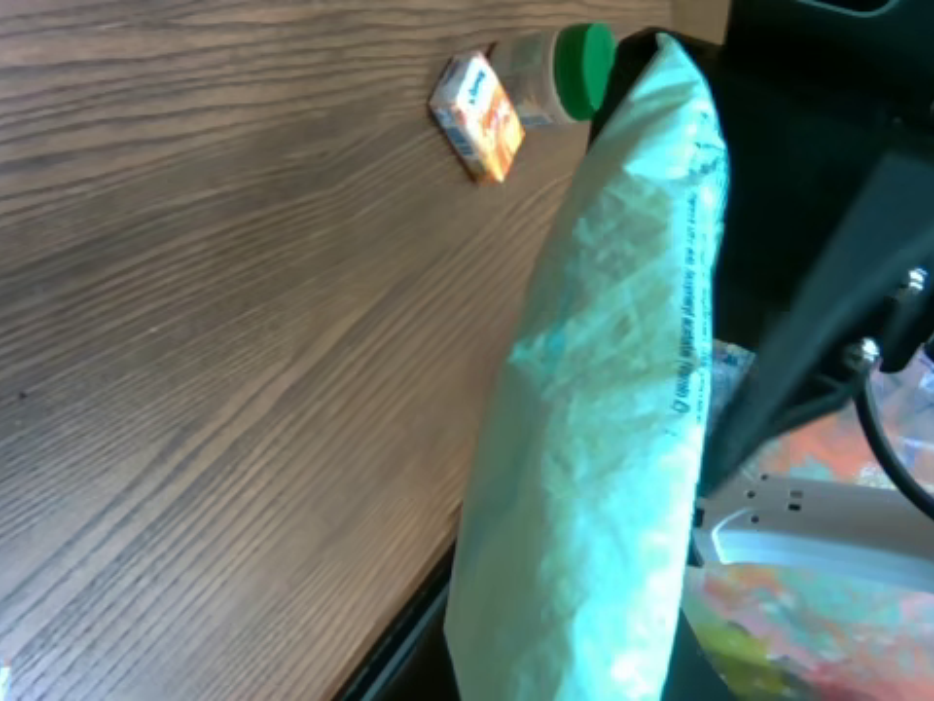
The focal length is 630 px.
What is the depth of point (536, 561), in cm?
6.8
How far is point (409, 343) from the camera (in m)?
0.420
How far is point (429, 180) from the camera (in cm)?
42.6
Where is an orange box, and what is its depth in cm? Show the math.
Pixel: (469, 104)
Edges: (448, 67), (508, 170)
Size in the image = √((508 − 448)² + (170 − 67)²) = 119 px
Actual size ≈ 7.9 cm
Distance = focal length × actual size / size in the image = 630 × 7.9 / 119 = 41.8 cm
